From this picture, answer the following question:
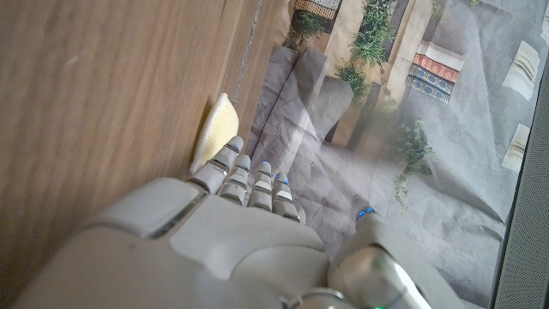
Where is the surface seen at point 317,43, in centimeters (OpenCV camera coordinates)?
(11.4, -31.0, 54.6)

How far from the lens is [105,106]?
86 millimetres

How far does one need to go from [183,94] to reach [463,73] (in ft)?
2.54

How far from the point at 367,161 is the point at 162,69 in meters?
0.58

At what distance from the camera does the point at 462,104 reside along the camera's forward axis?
1.869 feet

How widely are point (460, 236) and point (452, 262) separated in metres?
0.08

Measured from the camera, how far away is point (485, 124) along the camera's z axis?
575 millimetres

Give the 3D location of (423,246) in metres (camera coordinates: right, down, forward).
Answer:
(0.429, 0.232, 0.565)

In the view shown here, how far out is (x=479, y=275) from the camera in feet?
1.86

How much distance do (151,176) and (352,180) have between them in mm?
539

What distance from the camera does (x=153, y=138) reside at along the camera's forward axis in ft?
0.41

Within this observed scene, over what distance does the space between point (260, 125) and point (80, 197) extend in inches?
19.06

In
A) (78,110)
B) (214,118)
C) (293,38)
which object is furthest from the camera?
(293,38)

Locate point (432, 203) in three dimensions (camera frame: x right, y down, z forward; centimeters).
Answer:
(47.6, 12.0, 58.9)

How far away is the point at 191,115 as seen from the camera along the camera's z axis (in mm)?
170

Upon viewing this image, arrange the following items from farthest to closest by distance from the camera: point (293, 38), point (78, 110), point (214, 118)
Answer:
point (293, 38) > point (214, 118) > point (78, 110)

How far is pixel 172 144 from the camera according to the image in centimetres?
15.1

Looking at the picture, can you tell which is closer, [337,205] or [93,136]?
[93,136]

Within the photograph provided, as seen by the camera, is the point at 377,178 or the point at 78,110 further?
the point at 377,178

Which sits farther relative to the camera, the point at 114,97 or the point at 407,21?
the point at 407,21

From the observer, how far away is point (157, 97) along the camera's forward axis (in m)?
0.12

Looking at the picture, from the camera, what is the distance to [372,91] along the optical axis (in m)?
0.55

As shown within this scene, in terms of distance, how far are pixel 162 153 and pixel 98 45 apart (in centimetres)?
7.5
